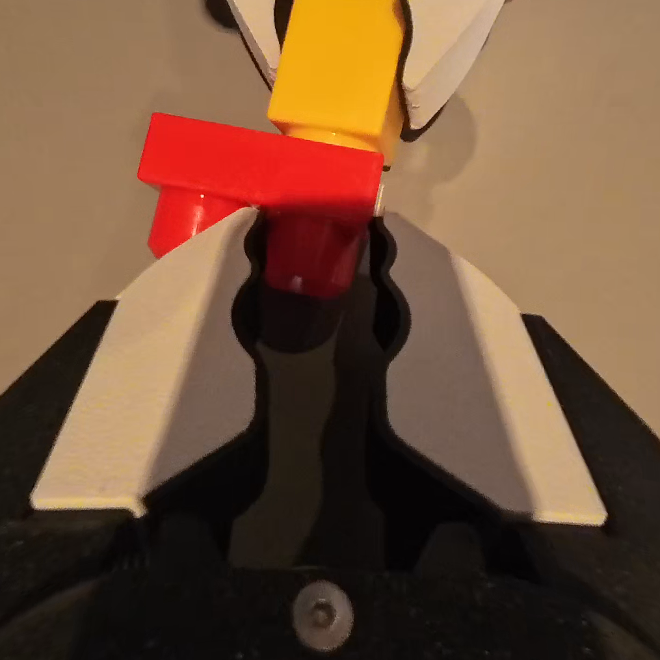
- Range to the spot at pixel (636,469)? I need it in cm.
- 7.4 centimeters.
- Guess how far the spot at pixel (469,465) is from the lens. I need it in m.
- 0.073 meters.
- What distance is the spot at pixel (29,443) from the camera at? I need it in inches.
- 2.8 inches.
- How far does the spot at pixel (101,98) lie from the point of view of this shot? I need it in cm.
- 16.7 centimeters.
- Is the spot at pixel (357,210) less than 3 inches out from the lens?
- No.
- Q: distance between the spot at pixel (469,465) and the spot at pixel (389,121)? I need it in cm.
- 9.5 centimeters.
